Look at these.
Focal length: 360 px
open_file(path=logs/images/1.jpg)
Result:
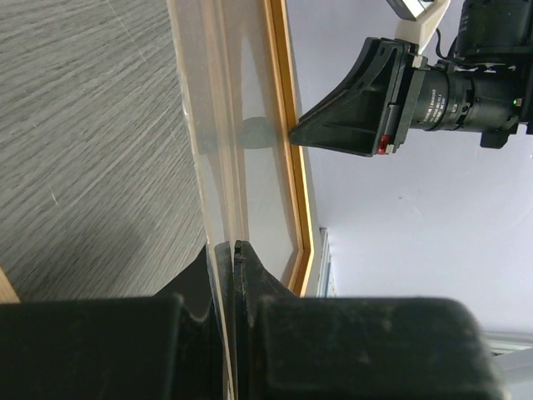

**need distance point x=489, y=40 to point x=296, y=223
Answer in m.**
0.244 m

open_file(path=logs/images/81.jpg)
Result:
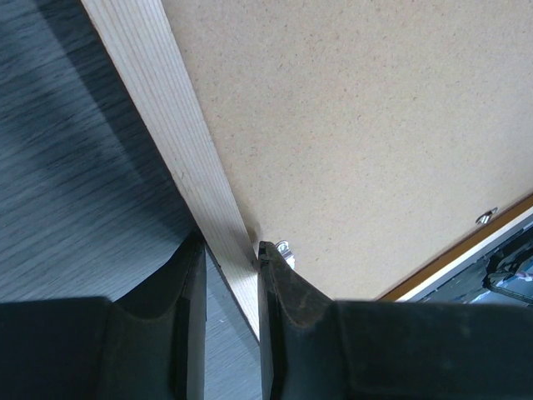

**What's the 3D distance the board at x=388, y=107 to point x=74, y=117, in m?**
0.118 m

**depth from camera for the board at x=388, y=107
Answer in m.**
0.152 m

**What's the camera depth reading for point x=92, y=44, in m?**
0.087 m

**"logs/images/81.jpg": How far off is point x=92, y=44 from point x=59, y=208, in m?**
0.052 m

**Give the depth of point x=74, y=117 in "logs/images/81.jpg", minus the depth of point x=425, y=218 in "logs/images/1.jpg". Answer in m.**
-0.536 m

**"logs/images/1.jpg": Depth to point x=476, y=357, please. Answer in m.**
0.033 m

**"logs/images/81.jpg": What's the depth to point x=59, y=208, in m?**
0.109 m

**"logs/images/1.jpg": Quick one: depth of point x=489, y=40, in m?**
0.327 m

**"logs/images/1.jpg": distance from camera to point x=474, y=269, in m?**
0.672 m

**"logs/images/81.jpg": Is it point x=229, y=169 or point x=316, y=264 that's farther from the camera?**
point x=316, y=264

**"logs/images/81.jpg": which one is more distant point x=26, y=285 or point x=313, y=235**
point x=313, y=235

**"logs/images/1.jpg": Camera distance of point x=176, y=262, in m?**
0.173 m

